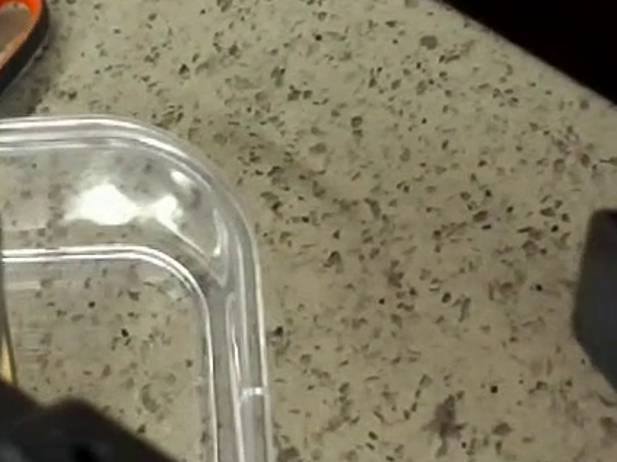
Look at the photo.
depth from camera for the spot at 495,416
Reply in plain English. The camera is separated from the spot at 495,416 by 33.1 cm.
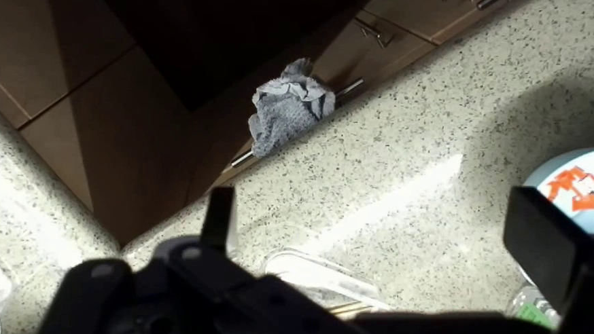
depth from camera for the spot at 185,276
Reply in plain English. The camera is separated from the spot at 185,276 by 10.7 cm.
